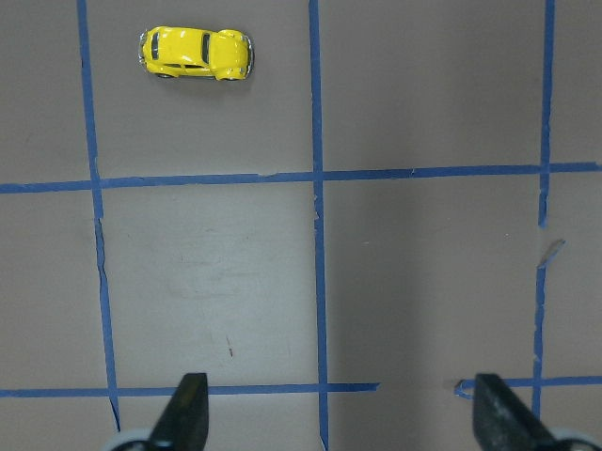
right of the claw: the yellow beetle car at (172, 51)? No
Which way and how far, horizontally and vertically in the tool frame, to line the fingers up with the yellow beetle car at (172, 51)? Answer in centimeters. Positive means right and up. [-14.1, 20.1]
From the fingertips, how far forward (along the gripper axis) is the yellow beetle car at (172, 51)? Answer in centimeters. 28.9
